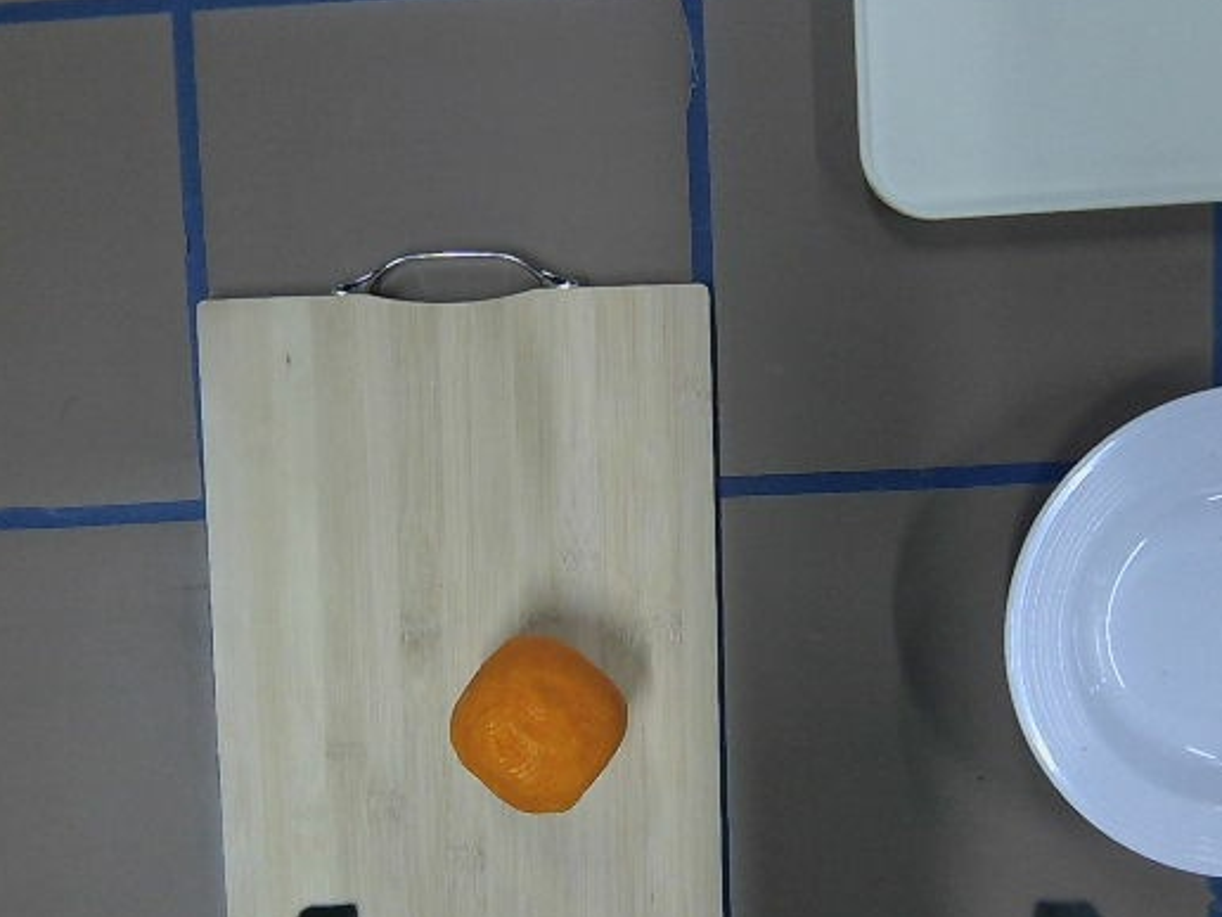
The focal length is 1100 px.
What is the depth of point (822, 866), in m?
0.54
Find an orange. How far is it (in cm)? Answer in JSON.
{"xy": [538, 721], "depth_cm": 46.3}
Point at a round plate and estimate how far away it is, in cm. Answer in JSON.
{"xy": [1180, 591], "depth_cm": 51.6}
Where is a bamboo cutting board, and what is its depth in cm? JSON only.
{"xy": [444, 479], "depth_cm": 52.2}
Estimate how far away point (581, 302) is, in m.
0.51
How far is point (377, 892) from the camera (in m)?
0.54
